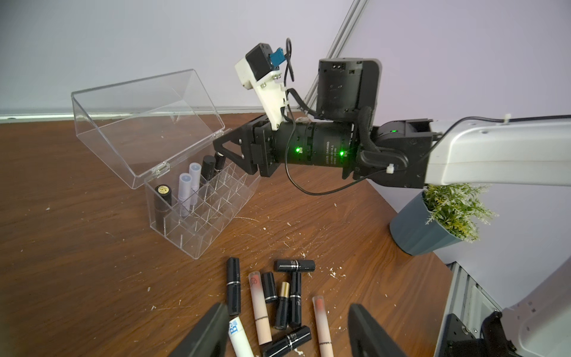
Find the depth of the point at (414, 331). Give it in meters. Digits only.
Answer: 0.400
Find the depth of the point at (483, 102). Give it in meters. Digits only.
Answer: 0.470
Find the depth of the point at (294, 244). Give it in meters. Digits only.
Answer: 0.401
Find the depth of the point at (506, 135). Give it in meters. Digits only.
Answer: 0.180
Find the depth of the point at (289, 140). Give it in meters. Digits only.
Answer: 0.262
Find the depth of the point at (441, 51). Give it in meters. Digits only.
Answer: 0.495
